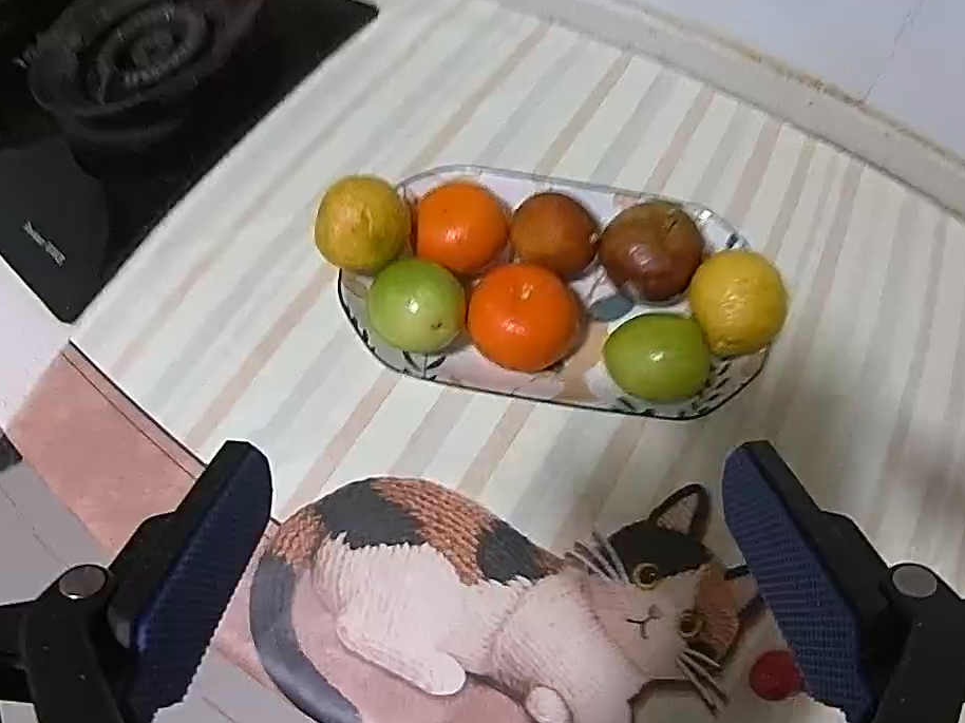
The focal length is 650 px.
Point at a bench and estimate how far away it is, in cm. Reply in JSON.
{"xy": [911, 289], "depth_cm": 41.6}
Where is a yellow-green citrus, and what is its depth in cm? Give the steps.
Position in the image: (362, 223)
Opposite edges: (362, 174), (362, 273)
Size in pixels = 273 - 174 = 99 px
Real size ~ 5.7 cm
Depth = focal length * real size / size in pixels = 650 * 5.7 / 99 = 37.4 cm
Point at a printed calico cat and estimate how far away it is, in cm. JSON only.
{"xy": [489, 595], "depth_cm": 31.9}
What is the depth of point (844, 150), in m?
0.484
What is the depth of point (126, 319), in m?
0.402
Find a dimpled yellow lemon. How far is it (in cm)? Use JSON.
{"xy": [737, 302], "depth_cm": 33.5}
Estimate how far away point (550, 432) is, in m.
0.368
